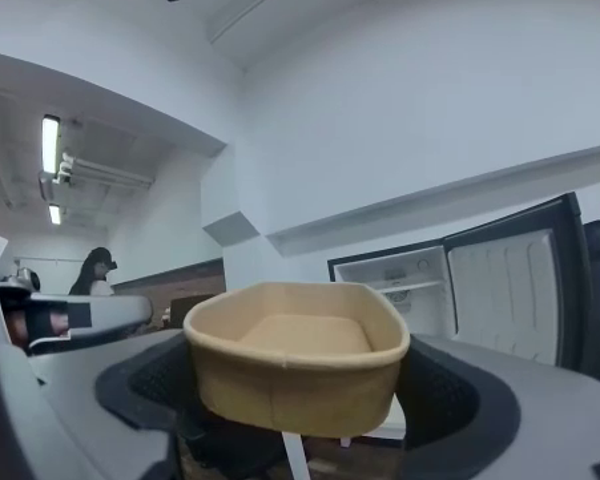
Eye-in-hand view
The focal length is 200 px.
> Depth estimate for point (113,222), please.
approx. 3845 mm
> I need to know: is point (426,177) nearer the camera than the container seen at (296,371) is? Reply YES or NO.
NO
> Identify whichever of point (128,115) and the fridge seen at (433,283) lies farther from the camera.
point (128,115)
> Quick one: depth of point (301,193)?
approx. 1130 mm
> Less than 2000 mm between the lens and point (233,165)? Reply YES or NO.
YES
